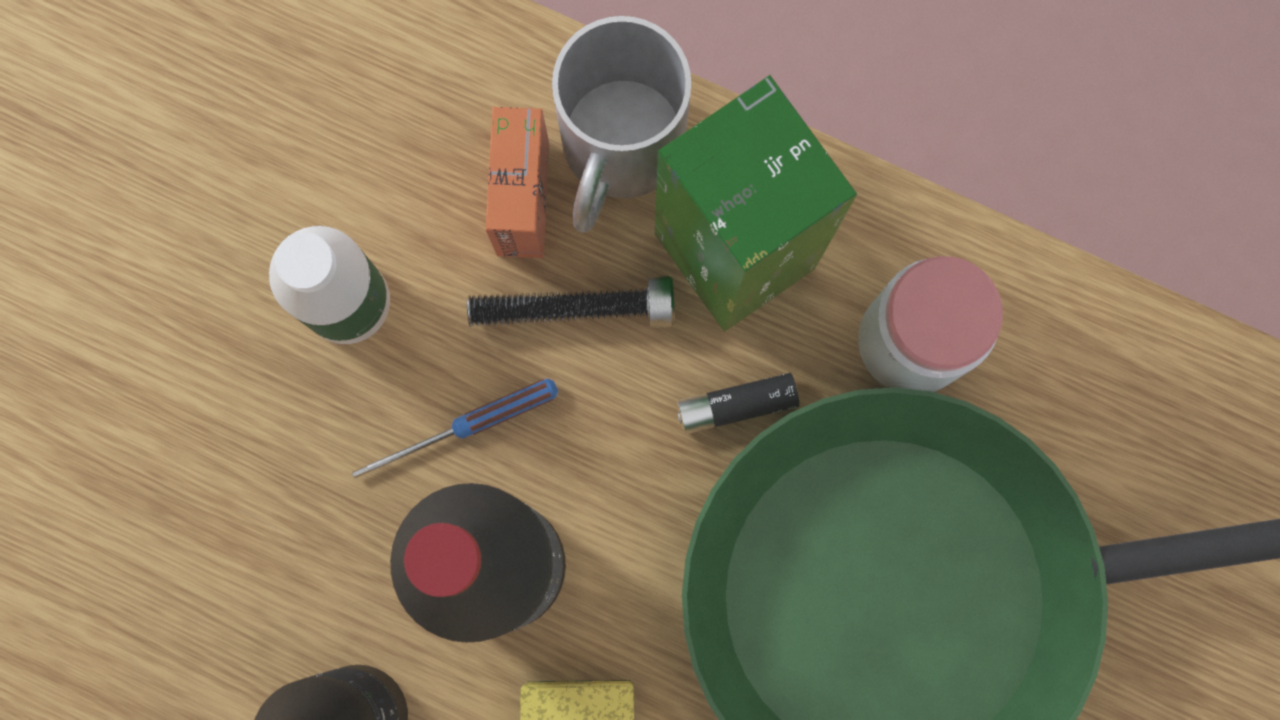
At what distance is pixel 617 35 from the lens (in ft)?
3.032

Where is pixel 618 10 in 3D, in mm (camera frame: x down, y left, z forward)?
(-376, 23, 1775)

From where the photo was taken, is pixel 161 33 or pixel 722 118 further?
pixel 161 33

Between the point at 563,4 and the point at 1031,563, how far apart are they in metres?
0.999

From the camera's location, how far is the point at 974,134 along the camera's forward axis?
175.7 centimetres

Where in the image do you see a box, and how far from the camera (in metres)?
(748, 202), 0.800 metres

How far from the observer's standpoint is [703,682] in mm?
921

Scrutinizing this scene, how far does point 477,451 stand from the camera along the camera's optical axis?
3.226 ft

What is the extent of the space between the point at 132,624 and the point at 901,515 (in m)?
0.458

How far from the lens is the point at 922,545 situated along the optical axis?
38.26 inches

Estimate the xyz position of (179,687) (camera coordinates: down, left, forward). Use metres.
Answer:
(0.192, 0.270, 0.965)

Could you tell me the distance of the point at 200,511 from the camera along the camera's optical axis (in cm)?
97.8

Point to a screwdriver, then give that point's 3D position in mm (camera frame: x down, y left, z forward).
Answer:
(480, 419), at (35, 94, 973)

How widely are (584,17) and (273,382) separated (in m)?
0.888

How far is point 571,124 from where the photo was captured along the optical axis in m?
0.894

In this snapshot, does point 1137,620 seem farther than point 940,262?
Yes

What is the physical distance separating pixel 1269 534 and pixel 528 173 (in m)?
0.459

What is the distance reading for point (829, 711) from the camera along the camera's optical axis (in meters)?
0.959

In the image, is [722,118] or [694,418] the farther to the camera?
[694,418]
